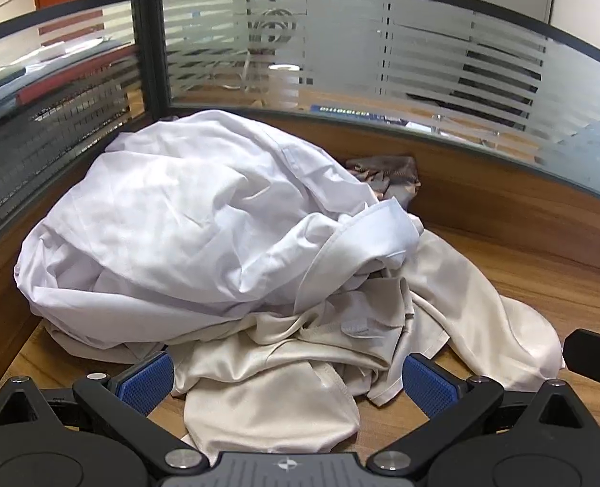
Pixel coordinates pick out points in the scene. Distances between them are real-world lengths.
distance from the spot at pixel (551, 40) to the spot at pixel (389, 299) - 37cm
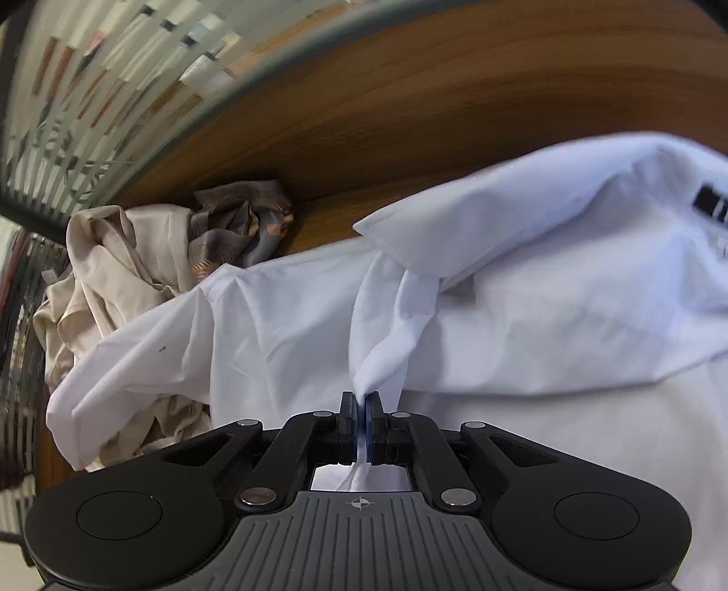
distance from the spot at pixel (141, 198) to the spot at pixel (437, 81) - 36cm
